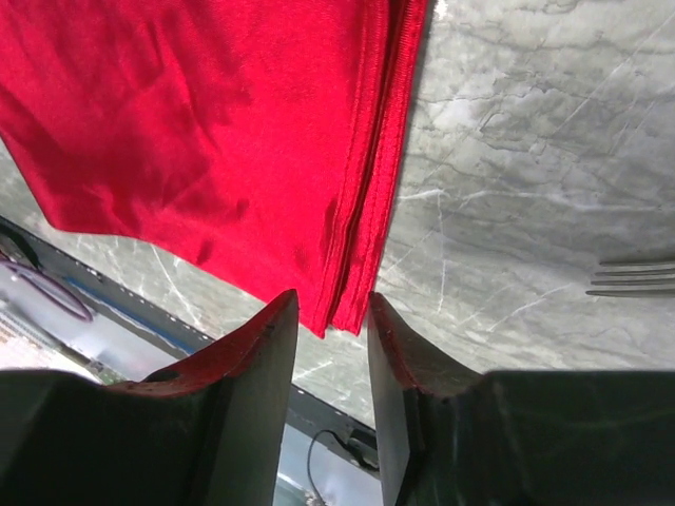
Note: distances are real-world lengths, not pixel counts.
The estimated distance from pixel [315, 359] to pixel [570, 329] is 18.4 cm.
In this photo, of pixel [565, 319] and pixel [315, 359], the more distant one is pixel [315, 359].
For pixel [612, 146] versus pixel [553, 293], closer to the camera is pixel [612, 146].
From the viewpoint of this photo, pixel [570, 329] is 16.0 cm away.
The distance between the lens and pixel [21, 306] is 84.4 cm.
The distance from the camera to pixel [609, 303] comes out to 14.2 cm.
